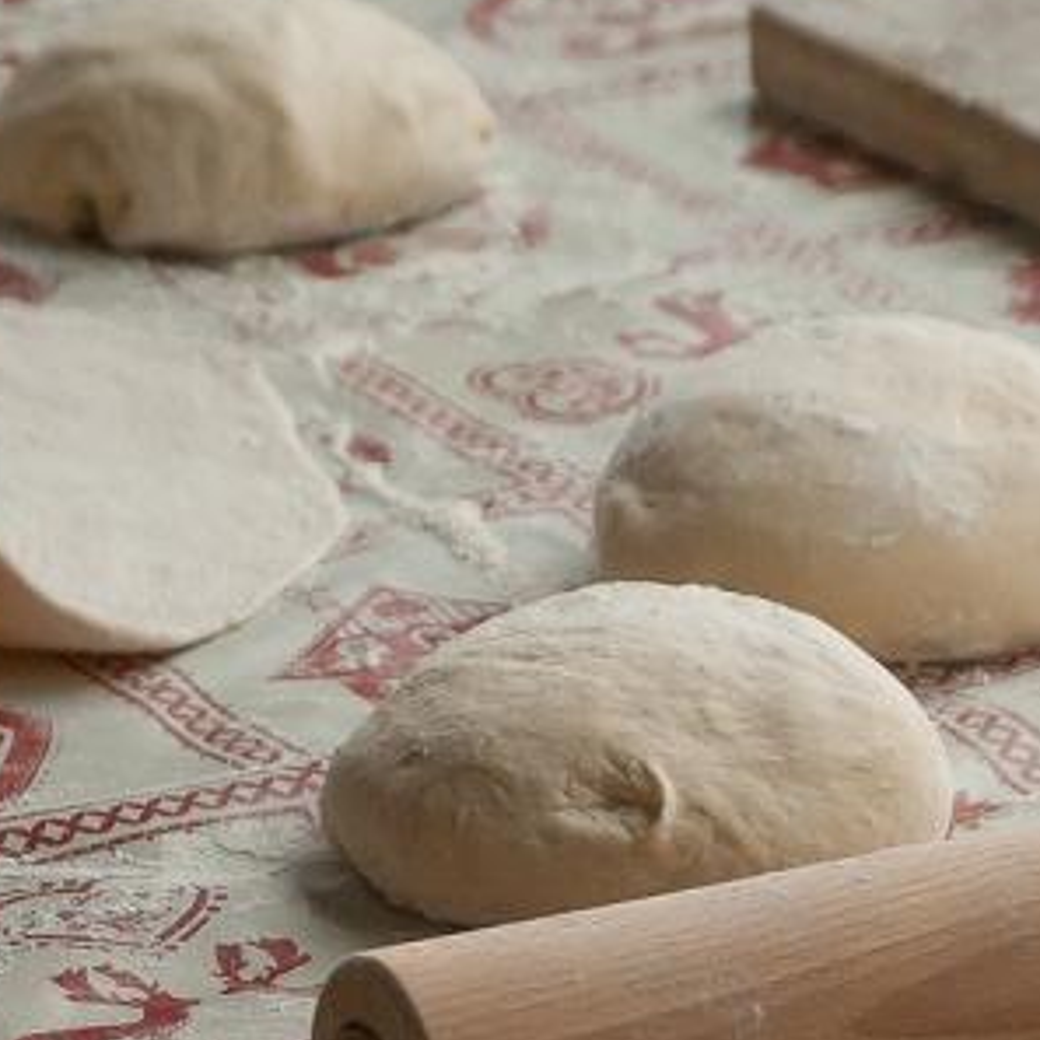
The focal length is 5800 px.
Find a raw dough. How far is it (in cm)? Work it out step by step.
Position in the image: (632, 754)
Edge pixels: (323, 796), (933, 726)
Apparent span = √((933 - 323)² + (796 - 726)²) = 614 px
Actual span ≈ 11.9 cm
Distance = focal length × actual span / apparent span = 5800 × 11.9 / 614 = 112.4 cm
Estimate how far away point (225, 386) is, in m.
1.383
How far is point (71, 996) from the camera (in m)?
1.111
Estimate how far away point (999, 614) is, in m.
1.241
